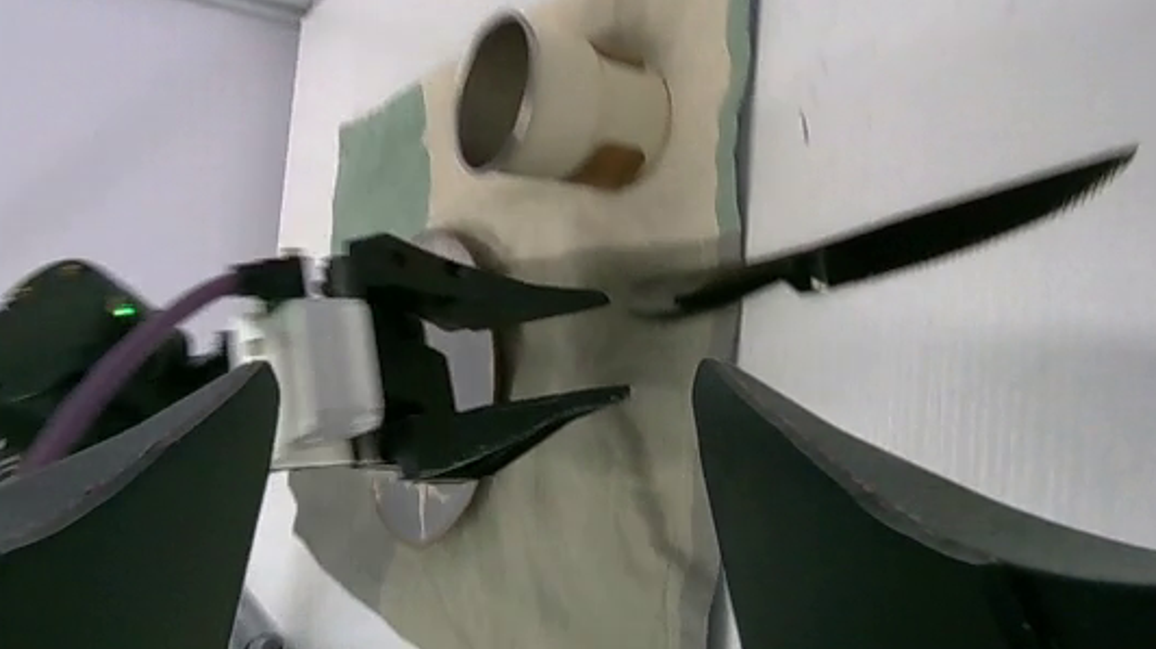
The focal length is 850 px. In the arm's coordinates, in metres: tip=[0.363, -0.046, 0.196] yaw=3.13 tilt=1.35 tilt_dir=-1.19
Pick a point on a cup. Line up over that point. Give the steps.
Cup: pixel (548, 107)
Where the gripper would land: (1071, 417)
Gap right in the image ≈ -0.156 m
Gap up in the image ≈ 0.144 m
Image right, in the arm's axes = (cos(yaw), sin(yaw)) = (cos(3.13), sin(3.13)) = (-1.000, 0.012)
Image up, in the arm's axes = (-sin(yaw), cos(yaw)) = (-0.012, -1.000)
Move = gap right × image right + gap up × image up = -0.156 × (-1.000, 0.012) + 0.144 × (-0.012, -1.000) = (0.154, -0.146) m
Target = tip + move = (0.363, -0.046) + (0.154, -0.146) = (0.517, -0.192) m
Distance to move = √(0.154² + (-0.146)²) = 0.212 m
Already lined up (within 0.02 m)? 0.212 ≥ 0.02, so no
